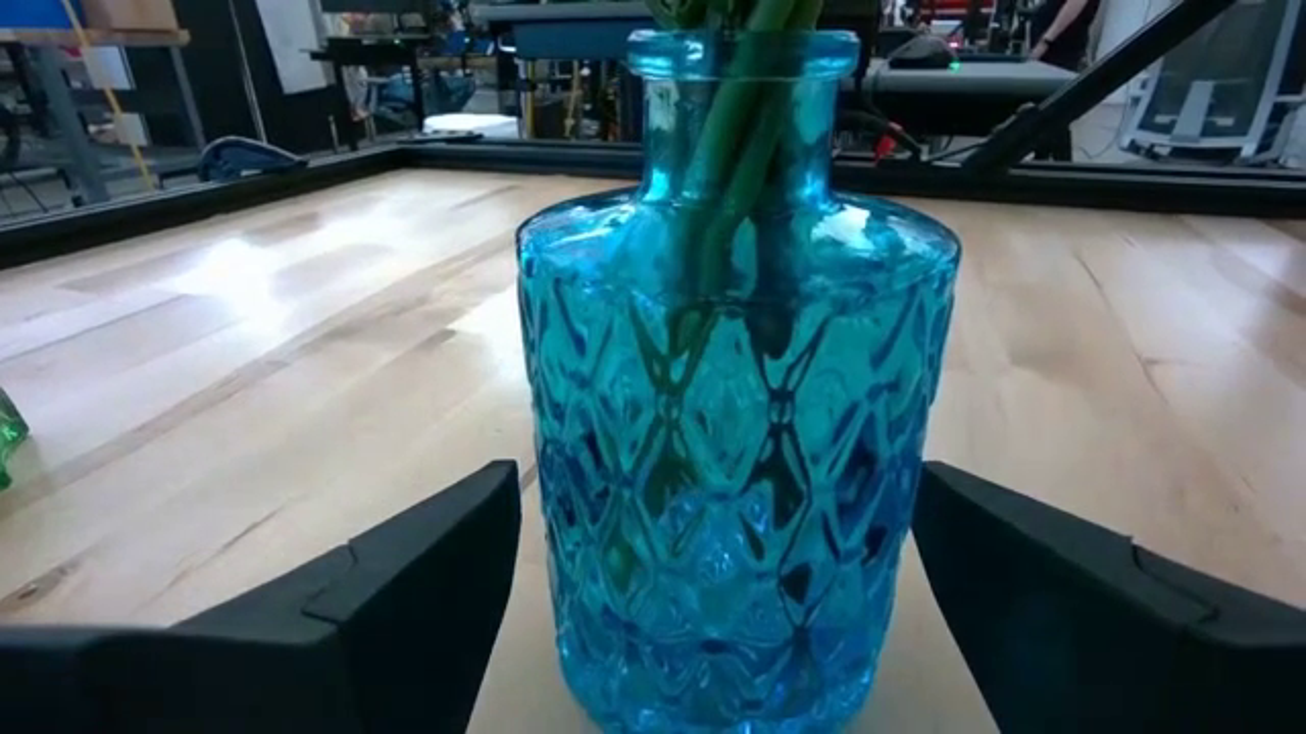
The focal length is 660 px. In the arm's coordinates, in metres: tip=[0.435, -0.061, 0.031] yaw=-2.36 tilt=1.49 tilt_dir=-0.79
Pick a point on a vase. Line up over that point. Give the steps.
Vase: pixel (737, 292)
Going straight down, the gripper lands at: (703, 673)
Gap right in the picture ≈ -0.003 m
Gap up in the picture ≈ -0.020 m (as if seen from straight overhead; perspective puts the point's pixel above the landing spot)
Picture right, in the arm's axes = (cos(yaw), sin(yaw)) = (cos(-2.36), sin(-2.36)) = (-0.710, -0.704)
Picture up, in the arm's axes = (-sin(yaw), cos(yaw)) = (0.704, -0.710)
Move = gap right × picture right + gap up × picture up = -0.003 × (-0.710, -0.704) + (-0.020) × (0.704, -0.710) = (-0.012, 0.016) m
Target = tip + move = (0.435, -0.061) + (-0.012, 0.016) = (0.423, -0.045) m
Distance to move = √((-0.012)² + 0.016²) = 0.02000 m
Lined up already (within 0.02 m)? 0.02000 ≥ 0.02, so no
